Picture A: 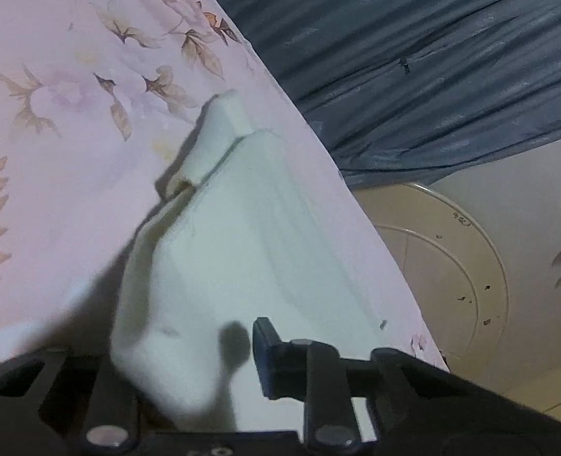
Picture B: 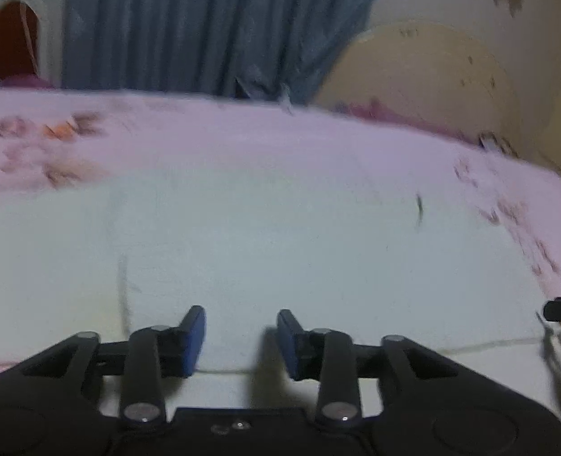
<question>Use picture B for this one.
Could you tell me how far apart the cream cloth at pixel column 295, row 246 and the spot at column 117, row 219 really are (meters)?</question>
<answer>0.124</answer>
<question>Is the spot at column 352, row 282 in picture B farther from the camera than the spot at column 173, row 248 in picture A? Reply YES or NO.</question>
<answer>YES.</answer>
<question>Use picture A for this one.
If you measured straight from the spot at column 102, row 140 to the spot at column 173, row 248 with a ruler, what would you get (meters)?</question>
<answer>0.059</answer>
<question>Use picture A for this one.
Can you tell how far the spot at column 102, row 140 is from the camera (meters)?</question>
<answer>0.144</answer>
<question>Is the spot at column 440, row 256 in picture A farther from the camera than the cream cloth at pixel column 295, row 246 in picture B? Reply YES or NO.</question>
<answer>YES.</answer>
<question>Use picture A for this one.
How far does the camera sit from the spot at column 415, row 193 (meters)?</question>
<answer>1.693</answer>
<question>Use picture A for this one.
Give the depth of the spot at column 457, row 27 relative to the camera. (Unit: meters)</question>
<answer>1.278</answer>
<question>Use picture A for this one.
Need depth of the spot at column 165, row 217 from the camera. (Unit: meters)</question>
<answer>0.146</answer>
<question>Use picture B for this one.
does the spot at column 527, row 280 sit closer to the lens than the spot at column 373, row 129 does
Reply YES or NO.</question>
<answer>YES.</answer>
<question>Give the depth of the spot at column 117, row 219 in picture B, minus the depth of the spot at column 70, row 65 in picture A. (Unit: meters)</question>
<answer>0.063</answer>
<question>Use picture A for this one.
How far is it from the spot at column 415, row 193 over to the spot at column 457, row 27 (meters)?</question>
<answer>0.764</answer>
